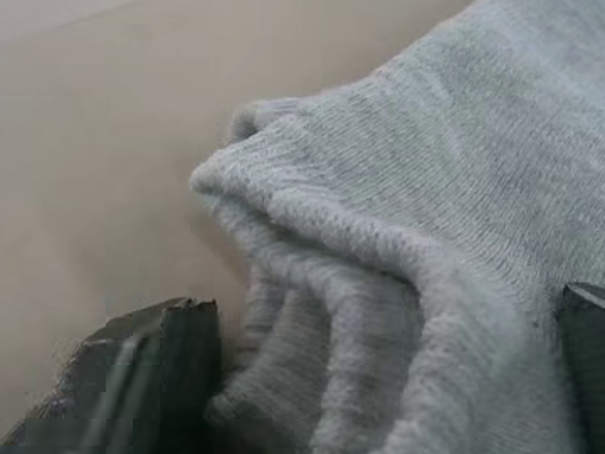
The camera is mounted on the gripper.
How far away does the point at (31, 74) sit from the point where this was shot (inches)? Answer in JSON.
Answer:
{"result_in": 5.3}
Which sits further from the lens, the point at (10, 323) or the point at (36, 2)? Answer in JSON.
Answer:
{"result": "point at (36, 2)"}
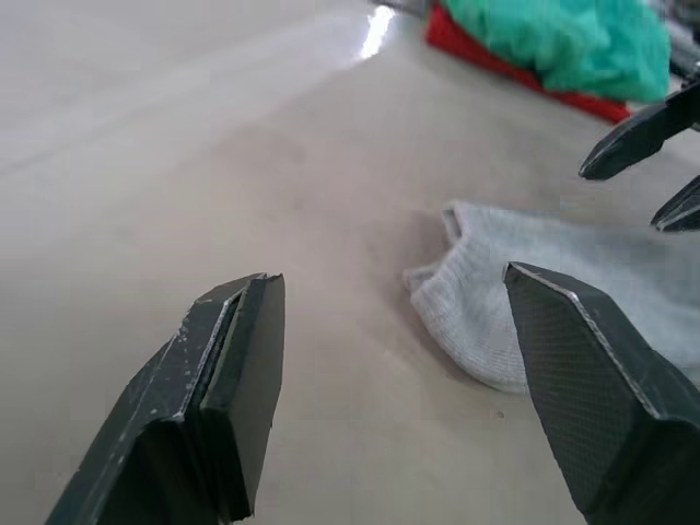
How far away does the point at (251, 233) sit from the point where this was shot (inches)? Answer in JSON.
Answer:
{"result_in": 6.6}
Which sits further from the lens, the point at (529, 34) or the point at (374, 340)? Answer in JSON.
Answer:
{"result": "point at (529, 34)"}
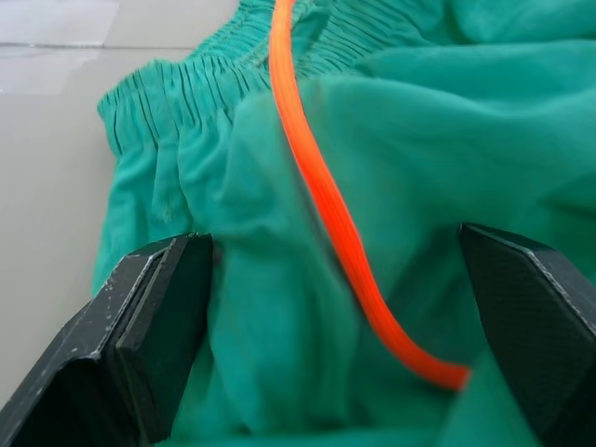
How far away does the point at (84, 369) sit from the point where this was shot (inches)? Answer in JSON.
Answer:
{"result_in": 2.1}
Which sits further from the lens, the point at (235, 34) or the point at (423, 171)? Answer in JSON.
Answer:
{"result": "point at (235, 34)"}
